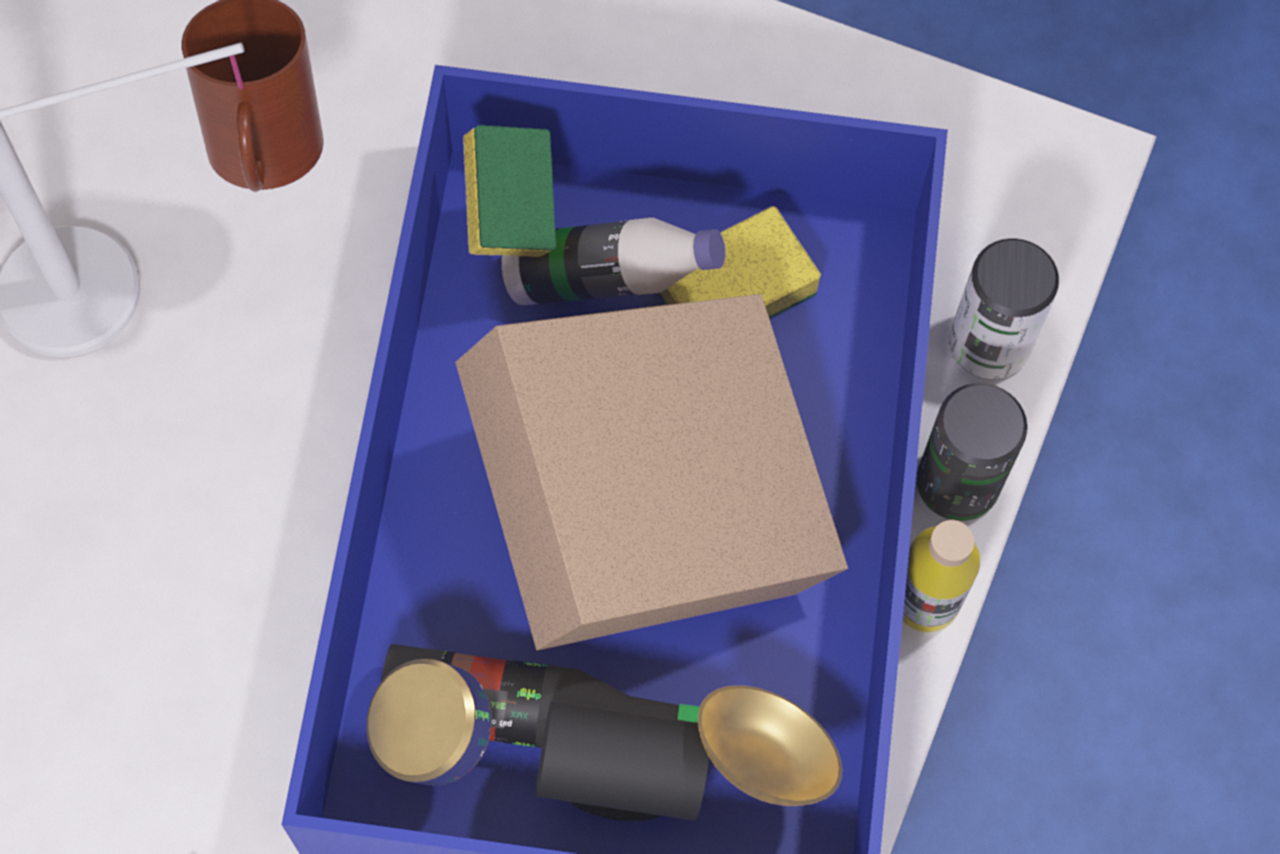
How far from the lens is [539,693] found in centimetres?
154.9

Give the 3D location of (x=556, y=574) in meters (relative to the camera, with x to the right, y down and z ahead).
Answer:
(-0.057, 0.101, 1.486)

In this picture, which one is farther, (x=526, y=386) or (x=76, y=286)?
(x=76, y=286)

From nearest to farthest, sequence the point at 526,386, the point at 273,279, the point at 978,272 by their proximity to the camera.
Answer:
the point at 526,386
the point at 978,272
the point at 273,279

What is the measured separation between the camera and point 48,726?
5.242 feet

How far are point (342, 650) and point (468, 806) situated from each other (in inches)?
5.77

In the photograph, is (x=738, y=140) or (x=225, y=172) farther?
(x=738, y=140)

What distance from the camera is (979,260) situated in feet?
5.328

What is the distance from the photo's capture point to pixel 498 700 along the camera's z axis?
1.548 m

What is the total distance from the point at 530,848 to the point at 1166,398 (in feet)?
3.910

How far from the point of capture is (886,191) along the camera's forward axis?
1.753 meters

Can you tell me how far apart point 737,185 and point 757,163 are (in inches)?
1.65

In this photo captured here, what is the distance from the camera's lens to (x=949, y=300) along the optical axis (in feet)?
5.729

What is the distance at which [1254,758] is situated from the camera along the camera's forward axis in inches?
88.14

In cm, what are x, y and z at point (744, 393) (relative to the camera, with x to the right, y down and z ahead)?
(7.7, -2.5, 159.2)

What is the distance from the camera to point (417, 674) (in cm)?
151.0

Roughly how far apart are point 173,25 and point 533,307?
0.406m

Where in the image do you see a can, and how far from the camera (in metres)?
(971, 451), 1.563 metres
